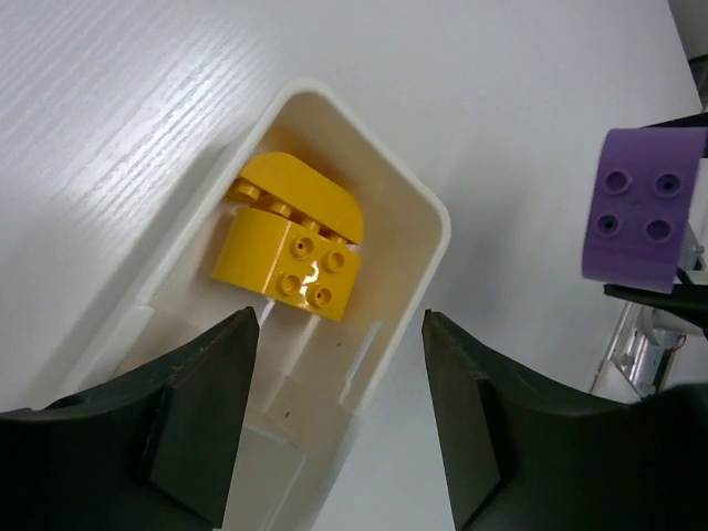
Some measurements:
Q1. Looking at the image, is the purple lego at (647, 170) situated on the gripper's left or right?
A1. right

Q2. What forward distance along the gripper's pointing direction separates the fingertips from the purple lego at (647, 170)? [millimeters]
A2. 44

